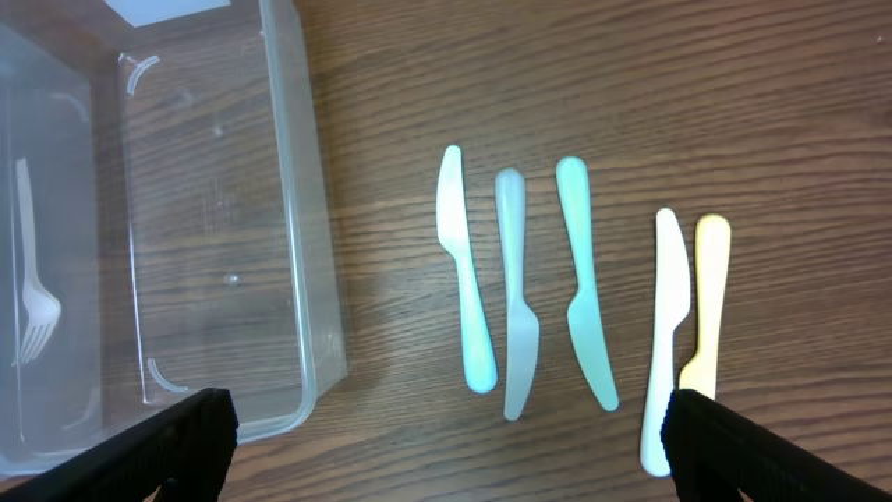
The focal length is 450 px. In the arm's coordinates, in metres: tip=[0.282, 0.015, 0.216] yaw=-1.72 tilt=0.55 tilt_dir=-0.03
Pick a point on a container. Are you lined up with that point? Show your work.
Container: at (159, 138)
Spot straight below the gripper: (468, 335)
Offset right in the picture ≈ -0.250 m
Offset up in the picture ≈ 0.155 m
Picture right, in the arm's axes = (cos(yaw), sin(yaw)) = (cos(-1.72), sin(-1.72)) = (-0.149, -0.989)
Picture up, in the arm's axes = (-sin(yaw), cos(yaw)) = (0.989, -0.149)
Move = offset right * picture right + offset up * picture up = -0.250 * (-0.149, -0.989) + 0.155 * (0.989, -0.149) = (0.191, 0.224) m
Target = tip + move = (0.282, 0.015) + (0.191, 0.224) = (0.473, 0.239) m
Distance to move = sqrt(0.191^2 + 0.224^2) = 0.294 m
Lined up (within 0.02 m)? 0.294 >= 0.02, so no
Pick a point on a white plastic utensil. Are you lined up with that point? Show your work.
White plastic utensil: at (478, 356)
Spot straight below the gripper: (468, 335)
Offset right in the picture ≈ 0.007 m
Offset up in the picture ≈ -0.014 m
Picture right, in the arm's axes = (cos(yaw), sin(yaw)) = (cos(-1.72), sin(-1.72)) = (-0.149, -0.989)
Picture up, in the arm's axes = (-sin(yaw), cos(yaw)) = (0.989, -0.149)
Move = offset right * picture right + offset up * picture up = 0.007 * (-0.149, -0.989) + (-0.014) * (0.989, -0.149) = (-0.015, -0.005) m
Target = tip + move = (0.282, 0.015) + (-0.015, -0.005) = (0.267, 0.010) m
Distance to move = sqrt((-0.015)^2 + (-0.005)^2) = 0.016 m
Lined up (within 0.02 m)? 0.016 < 0.02, so yes
